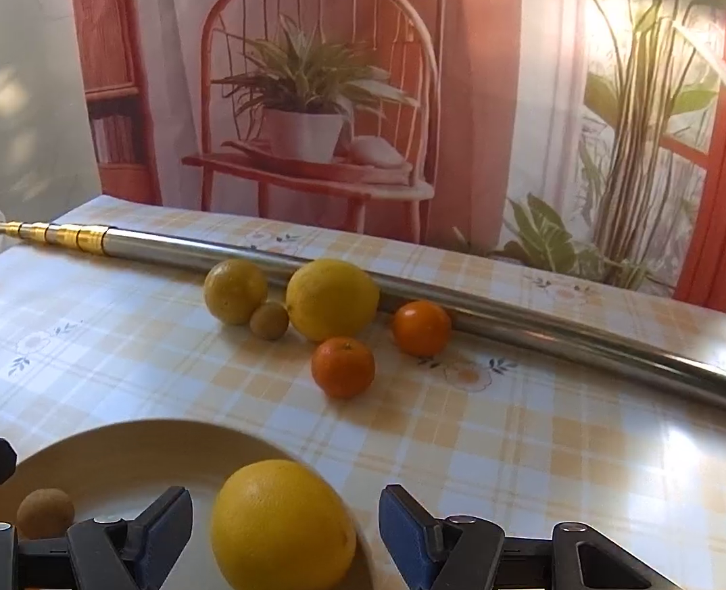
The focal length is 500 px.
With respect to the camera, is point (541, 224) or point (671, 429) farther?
point (541, 224)

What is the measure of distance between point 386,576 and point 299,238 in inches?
14.19

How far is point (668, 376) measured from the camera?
30.6cm

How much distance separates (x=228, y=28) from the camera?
2.418 ft

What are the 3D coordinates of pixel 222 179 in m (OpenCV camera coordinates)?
(-0.252, -0.219, 0.896)

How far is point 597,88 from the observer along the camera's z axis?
585 millimetres

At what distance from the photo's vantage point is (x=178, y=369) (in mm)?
313

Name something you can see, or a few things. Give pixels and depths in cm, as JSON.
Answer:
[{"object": "round cream bowl", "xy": [92, 445], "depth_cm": 22.0}, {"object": "long steel pole", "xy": [512, 317], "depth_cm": 33.9}, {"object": "large yellow lemon", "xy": [282, 533], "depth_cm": 14.9}]

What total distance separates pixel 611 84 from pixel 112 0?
2.796 ft

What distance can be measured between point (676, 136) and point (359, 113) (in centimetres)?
46.2

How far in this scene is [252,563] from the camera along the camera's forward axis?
148mm

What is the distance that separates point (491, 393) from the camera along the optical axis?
310mm

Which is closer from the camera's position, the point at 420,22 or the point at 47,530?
the point at 47,530

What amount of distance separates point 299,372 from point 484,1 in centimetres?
56.7

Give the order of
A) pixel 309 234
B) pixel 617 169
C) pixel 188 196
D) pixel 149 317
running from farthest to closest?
pixel 188 196, pixel 617 169, pixel 309 234, pixel 149 317

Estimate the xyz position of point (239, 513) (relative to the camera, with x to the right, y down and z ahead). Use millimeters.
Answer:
(-41, 73, 155)

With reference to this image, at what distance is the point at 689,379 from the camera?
300mm

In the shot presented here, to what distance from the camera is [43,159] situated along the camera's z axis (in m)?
1.11
